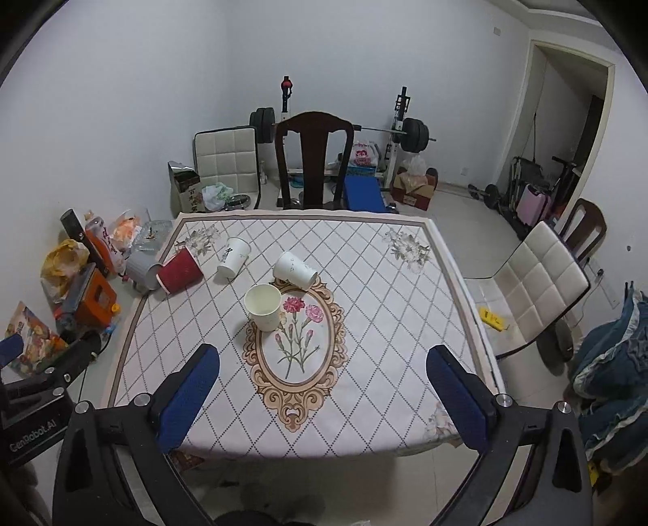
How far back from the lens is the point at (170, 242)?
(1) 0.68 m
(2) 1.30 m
(1) 0.68 m
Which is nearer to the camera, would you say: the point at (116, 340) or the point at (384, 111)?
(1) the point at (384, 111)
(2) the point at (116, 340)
(2) the point at (116, 340)
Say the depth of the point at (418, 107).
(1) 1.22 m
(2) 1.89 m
(2) 1.89 m
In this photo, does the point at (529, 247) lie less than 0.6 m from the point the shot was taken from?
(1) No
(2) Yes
(1) No
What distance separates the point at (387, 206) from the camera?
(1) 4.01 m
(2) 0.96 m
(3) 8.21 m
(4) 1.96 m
(4) 1.96 m
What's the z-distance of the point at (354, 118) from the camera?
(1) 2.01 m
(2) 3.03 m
(1) 2.01 m
